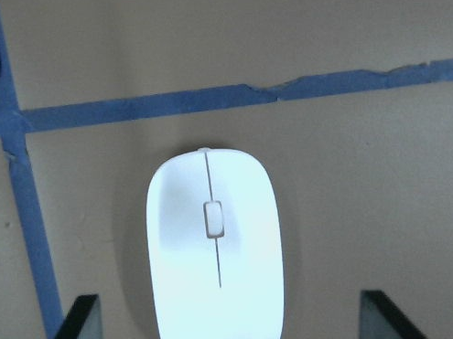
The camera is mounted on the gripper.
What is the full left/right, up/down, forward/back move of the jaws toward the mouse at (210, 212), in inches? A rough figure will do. That's 0 in left, 1 in up and 1 in forward.
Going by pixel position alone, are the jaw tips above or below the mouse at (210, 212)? The jaw tips appear below the mouse at (210, 212) in the camera image.
